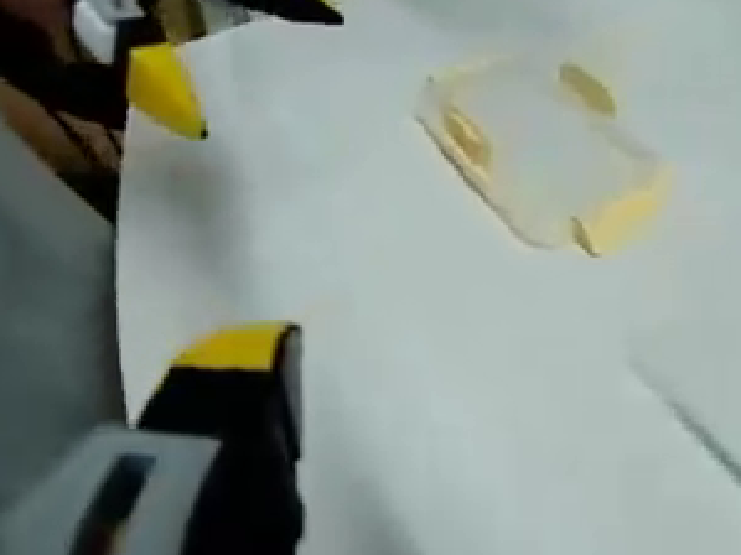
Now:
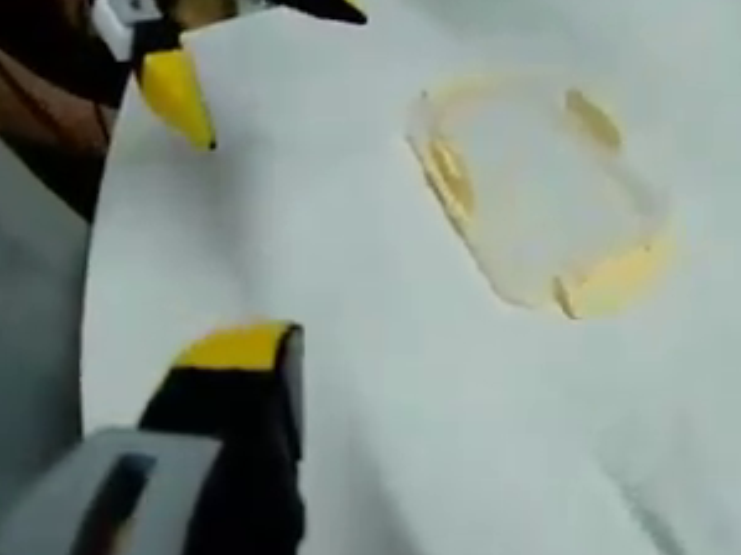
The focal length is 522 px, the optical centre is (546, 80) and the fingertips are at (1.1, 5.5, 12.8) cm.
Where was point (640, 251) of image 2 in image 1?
[642, 199]
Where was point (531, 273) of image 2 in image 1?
[549, 220]
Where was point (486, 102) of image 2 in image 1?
[490, 80]
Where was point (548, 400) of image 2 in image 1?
[578, 325]
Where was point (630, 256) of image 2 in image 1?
[634, 203]
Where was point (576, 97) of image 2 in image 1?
[571, 71]
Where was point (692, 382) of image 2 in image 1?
[701, 304]
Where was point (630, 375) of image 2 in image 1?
[647, 300]
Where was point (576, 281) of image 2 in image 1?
[591, 223]
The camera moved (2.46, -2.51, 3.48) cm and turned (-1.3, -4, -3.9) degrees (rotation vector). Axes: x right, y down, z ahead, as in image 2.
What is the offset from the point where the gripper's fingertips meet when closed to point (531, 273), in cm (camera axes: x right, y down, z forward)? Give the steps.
Match in image 1: (549, 220)
Lens distortion: too large to triangulate
Estimated depth ≈ 25.4 cm
Right of the camera ≈ -0.8 cm
Down from the camera ≈ 9.9 cm
From the fingertips = (right, down, depth) − fingertips = (-0.8, 9.9, 25.4) − (1.1, 5.5, 12.8) = (-1.9, 4.4, 12.6) cm
Would closing now pinch that exact spot? no
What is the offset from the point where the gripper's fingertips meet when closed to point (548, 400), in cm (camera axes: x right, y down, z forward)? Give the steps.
Match in image 1: (578, 325)
Lens distortion: too large to triangulate
Estimated depth ≈ 19.6 cm
Right of the camera ≈ 0.1 cm
Down from the camera ≈ 13.9 cm
From the fingertips = (right, down, depth) − fingertips = (0.1, 13.9, 19.6) − (1.1, 5.5, 12.8) = (-1.0, 8.4, 6.8) cm
Would closing now pinch that exact spot? no
